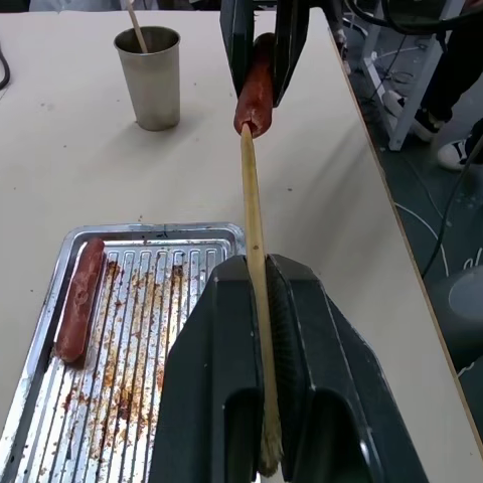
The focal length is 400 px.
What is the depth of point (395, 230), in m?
0.303
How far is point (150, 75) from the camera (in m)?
0.381
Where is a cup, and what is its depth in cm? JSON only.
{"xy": [149, 75], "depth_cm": 38.1}
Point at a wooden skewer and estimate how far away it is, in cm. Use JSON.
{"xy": [251, 222], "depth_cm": 10.0}
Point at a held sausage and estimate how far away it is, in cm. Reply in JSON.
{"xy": [254, 85], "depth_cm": 14.9}
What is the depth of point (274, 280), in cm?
8.2
